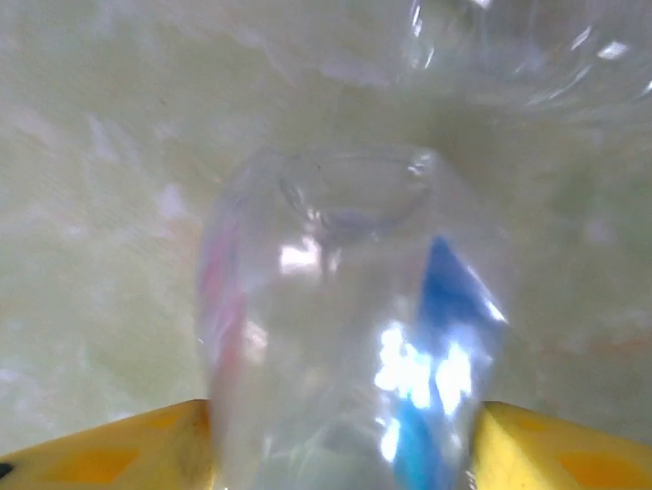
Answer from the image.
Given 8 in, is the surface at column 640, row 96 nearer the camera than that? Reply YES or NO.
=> YES
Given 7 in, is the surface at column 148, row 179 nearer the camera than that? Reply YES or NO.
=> YES
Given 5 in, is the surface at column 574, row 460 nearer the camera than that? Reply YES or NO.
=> YES
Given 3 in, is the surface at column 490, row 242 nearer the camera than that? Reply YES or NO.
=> NO
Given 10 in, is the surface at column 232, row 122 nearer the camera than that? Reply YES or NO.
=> YES
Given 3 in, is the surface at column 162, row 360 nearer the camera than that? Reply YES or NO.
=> NO
